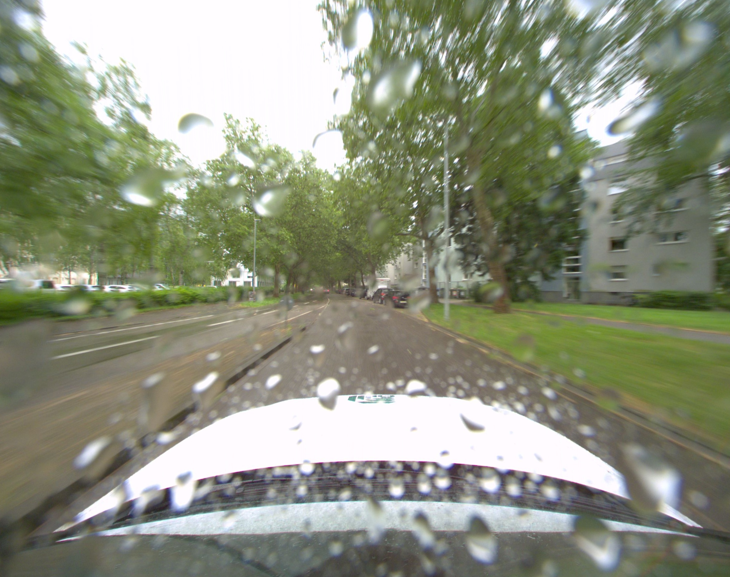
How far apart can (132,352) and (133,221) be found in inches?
594

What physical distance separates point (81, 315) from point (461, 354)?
704 inches

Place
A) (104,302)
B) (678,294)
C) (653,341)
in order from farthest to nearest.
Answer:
1. (678,294)
2. (104,302)
3. (653,341)

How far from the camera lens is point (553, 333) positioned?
306 inches

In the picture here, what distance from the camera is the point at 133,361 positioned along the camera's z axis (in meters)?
5.95

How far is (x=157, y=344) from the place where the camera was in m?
7.81

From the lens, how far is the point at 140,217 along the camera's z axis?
63.2ft

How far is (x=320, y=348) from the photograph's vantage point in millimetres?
7100

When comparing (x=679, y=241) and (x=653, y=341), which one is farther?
(x=679, y=241)

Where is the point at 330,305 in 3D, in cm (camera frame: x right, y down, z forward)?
(-290, 143, 2400)

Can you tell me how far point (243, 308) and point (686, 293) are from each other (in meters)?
34.9

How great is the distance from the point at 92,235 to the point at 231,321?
12.1 meters

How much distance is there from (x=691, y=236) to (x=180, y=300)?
140ft

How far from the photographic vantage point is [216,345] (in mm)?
7033

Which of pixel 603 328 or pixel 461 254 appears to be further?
pixel 461 254

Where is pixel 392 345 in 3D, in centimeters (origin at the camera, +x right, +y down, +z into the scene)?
(70, 145, 742)

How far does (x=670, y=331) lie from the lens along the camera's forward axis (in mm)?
8688

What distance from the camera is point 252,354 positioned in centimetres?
606

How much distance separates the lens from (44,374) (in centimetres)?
512

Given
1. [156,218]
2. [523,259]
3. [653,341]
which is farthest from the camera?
[523,259]

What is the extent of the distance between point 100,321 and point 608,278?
3885cm

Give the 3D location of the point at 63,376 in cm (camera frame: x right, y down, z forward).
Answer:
(-508, 147, 490)

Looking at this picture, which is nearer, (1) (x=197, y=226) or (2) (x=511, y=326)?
(2) (x=511, y=326)
